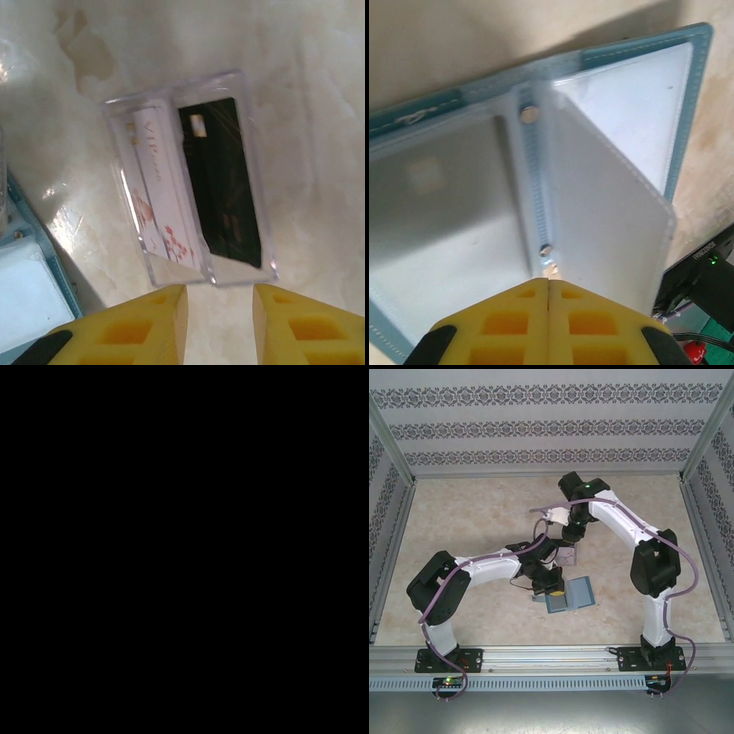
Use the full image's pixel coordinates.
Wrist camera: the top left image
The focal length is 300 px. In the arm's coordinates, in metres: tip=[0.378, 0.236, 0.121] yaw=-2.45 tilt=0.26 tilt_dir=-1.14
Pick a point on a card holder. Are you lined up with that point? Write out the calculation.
Card holder: pixel (13, 304)
Spot straight below the gripper: (210, 224)
Offset right in the picture ≈ -0.129 m
Offset up in the picture ≈ -0.062 m
Picture right, in the arm's axes = (cos(yaw), sin(yaw)) = (cos(-2.45), sin(-2.45)) = (-0.770, -0.638)
Picture up, in the arm's axes = (-sin(yaw), cos(yaw)) = (0.638, -0.770)
Move = offset right · picture right + offset up · picture up = -0.129 · (-0.770, -0.638) + (-0.062) · (0.638, -0.770) = (0.060, 0.130) m
New position = tip + move = (0.378, 0.236) + (0.060, 0.130) = (0.438, 0.366) m
Length of the move = √(0.060² + 0.130²) = 0.143 m
Lined up (within 0.02 m)? 0.143 ≥ 0.02, so no
